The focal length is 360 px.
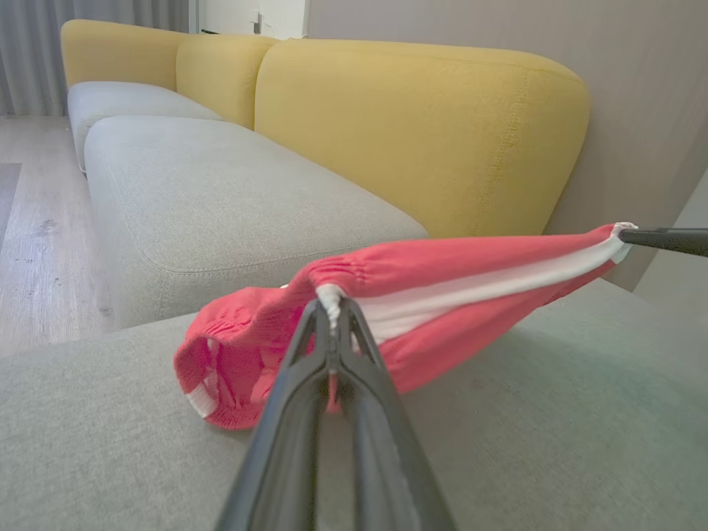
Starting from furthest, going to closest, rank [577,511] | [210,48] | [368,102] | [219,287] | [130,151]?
1. [210,48]
2. [368,102]
3. [130,151]
4. [219,287]
5. [577,511]

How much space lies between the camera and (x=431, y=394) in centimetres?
26.9

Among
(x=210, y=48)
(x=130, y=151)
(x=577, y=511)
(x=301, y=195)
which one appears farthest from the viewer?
(x=210, y=48)

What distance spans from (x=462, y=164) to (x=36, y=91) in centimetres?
330.4

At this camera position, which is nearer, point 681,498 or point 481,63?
point 681,498

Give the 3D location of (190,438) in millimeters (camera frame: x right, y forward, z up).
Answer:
(-98, 205, -104)

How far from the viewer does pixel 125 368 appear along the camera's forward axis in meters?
0.253

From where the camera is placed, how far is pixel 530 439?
250mm

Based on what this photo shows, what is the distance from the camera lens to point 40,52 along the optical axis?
2.423 meters

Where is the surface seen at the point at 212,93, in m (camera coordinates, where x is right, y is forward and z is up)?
(-0.696, 1.751, 0.847)

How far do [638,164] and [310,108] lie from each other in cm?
86.2

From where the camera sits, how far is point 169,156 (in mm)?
784

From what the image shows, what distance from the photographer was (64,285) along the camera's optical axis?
893 millimetres

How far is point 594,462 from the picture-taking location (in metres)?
0.242

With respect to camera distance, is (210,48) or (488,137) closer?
(488,137)

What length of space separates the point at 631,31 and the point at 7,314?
148.1 centimetres

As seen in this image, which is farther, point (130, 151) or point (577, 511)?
point (130, 151)

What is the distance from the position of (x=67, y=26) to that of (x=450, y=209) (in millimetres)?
2511

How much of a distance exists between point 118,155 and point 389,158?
639 mm

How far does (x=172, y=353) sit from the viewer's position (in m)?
0.274

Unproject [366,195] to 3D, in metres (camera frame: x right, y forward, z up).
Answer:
(0.027, 0.823, 0.156)

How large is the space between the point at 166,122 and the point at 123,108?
358 mm

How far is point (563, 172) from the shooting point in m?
0.807
